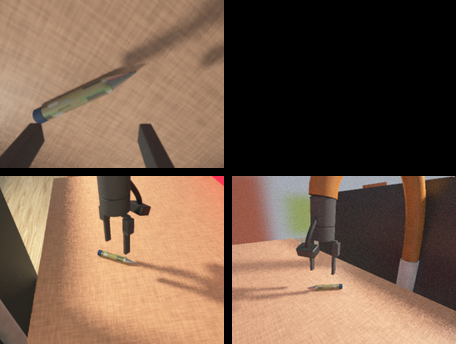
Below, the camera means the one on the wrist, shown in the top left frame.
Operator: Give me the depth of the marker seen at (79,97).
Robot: About 13.4 centimeters from the camera.
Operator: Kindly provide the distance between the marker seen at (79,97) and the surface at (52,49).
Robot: They're about 5.6 centimeters apart.
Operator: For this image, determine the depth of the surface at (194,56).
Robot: Around 15.1 centimeters.
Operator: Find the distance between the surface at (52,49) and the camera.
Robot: It's 13.4 centimeters away.
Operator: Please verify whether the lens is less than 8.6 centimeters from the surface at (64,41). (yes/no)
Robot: No.
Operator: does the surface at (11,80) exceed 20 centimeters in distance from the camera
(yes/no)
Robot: No.
